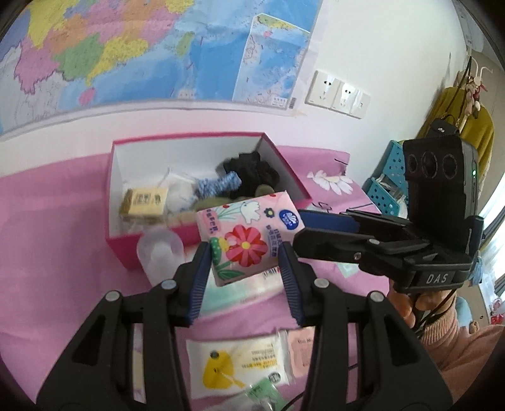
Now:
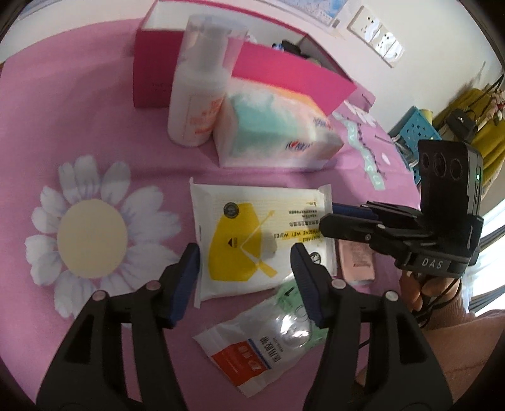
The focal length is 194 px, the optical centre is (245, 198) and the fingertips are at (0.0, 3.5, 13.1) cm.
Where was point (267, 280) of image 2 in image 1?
[239, 389]
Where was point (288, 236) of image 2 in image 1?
[252, 365]
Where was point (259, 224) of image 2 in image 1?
[232, 360]
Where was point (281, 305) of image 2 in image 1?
[250, 397]
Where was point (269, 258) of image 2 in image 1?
[240, 377]
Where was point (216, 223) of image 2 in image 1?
[206, 362]
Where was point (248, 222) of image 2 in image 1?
[225, 359]
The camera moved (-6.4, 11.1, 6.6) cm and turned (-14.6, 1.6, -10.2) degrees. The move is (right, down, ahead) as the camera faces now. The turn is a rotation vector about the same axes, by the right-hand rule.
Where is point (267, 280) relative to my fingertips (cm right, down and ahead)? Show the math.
In image 1: (239, 389)
Lens distortion: too large to triangulate
Depth by eye ~ 13.2 cm
Right of the camera ~ 1.6 cm
Down from the camera ~ 6.0 cm
From the fingertips = (right, down, depth) - fingertips = (1.6, 6.0, 13.2) - (0.0, 3.5, 13.1) = (1.6, 2.5, 0.1) cm
If I closed now, would that point be between the fingertips? no
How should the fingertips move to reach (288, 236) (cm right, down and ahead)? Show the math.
In image 1: (252, 365)
Lens distortion: too large to triangulate
Depth by eye ~ 14.2 cm
Right of the camera ~ 3.3 cm
Down from the camera ~ 2.8 cm
From the fingertips = (right, down, depth) - fingertips = (3.3, 2.8, 14.2) - (0.0, 3.5, 13.1) = (3.3, -0.7, 1.1) cm
If I closed now, would that point be between the fingertips? maybe
